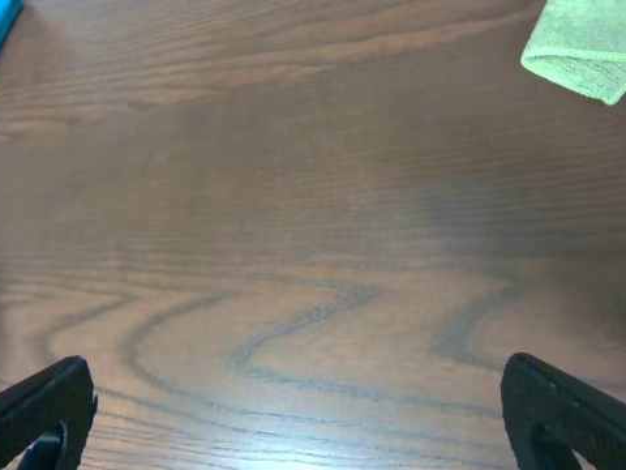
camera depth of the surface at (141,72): 0.410 m.
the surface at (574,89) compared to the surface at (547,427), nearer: The surface at (547,427).
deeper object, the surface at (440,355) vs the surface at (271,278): The surface at (271,278).
